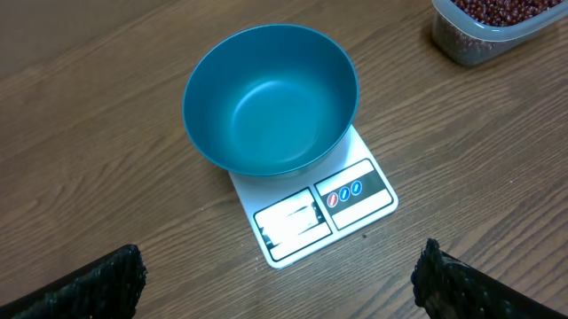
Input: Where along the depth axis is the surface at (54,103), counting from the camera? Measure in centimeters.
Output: 44.2 centimeters
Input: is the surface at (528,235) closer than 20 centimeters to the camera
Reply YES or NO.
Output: NO
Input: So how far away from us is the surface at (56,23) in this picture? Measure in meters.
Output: 0.452 meters
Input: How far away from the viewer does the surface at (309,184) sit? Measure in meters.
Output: 0.316 meters
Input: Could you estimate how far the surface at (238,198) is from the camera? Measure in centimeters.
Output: 34.3 centimeters
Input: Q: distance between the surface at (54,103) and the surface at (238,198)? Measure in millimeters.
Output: 344 millimeters
